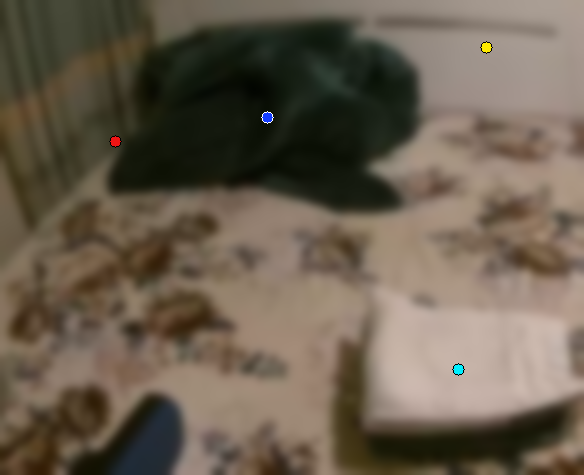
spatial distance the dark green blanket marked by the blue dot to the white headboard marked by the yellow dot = 0.97 metres
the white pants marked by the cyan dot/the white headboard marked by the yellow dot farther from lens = the white headboard
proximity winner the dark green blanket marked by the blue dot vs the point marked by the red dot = the dark green blanket marked by the blue dot
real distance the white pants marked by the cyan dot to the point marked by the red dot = 1.72 metres
